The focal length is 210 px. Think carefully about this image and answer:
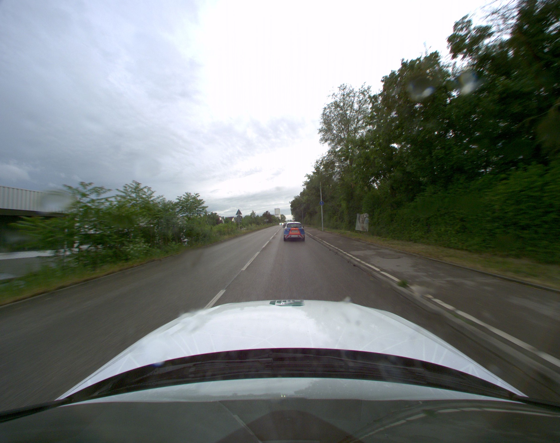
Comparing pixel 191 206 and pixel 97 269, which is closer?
pixel 97 269

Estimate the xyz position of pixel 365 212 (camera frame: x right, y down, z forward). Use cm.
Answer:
(665, -64, 1719)

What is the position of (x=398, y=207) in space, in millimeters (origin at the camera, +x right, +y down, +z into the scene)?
(7926, -853, 14547)

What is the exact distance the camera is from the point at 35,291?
4.51m

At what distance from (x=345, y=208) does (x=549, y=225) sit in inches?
784

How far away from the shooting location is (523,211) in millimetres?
5783

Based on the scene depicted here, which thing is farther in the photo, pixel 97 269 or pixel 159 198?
pixel 159 198

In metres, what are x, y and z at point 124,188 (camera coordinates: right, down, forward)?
(-7.18, -1.42, 9.43)

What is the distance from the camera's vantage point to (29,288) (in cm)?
456

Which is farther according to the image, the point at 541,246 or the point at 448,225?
the point at 448,225

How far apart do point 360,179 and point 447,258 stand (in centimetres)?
816

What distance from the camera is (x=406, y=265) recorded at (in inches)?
252

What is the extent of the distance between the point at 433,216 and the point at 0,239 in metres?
26.4

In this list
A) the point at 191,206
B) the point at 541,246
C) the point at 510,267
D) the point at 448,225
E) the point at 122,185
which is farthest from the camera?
the point at 191,206

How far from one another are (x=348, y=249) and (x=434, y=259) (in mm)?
3962

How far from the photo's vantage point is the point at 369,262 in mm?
7192

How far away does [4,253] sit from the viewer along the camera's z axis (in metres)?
14.3

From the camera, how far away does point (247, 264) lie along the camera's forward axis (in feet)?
24.9

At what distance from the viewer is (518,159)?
25.1ft

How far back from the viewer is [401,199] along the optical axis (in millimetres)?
13010

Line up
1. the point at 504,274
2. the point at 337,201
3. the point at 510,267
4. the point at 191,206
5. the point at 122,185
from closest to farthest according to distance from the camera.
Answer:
the point at 504,274, the point at 510,267, the point at 122,185, the point at 191,206, the point at 337,201

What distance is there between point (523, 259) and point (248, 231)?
26000 millimetres

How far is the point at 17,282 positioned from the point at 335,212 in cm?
3084
